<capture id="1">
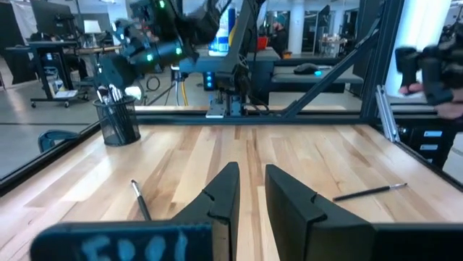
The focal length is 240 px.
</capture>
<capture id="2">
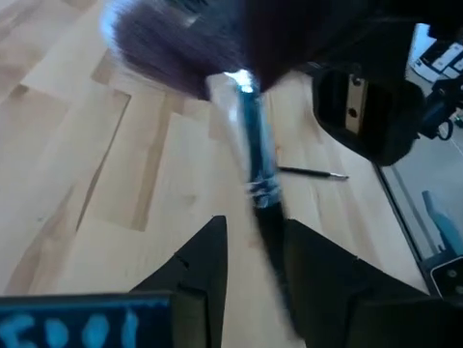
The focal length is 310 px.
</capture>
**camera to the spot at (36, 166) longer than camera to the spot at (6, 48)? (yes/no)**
No.

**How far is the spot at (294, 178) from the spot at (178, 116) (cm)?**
14.6cm or so.

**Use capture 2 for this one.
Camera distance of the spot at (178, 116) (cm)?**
Looks like 33.3cm.

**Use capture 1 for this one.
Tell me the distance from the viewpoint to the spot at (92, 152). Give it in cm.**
Roughly 49.8cm.

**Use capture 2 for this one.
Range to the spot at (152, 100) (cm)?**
Maybe 32.9cm.

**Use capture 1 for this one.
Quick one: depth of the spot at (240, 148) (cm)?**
About 50.7cm from the camera.

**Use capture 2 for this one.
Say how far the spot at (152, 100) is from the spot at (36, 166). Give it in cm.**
Approximately 14.2cm.

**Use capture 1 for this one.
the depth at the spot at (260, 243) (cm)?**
Somewhere near 27.5cm.

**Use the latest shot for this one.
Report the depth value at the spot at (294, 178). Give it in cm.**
Estimated at 35.8cm.

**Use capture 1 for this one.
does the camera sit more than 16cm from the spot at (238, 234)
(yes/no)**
Yes.

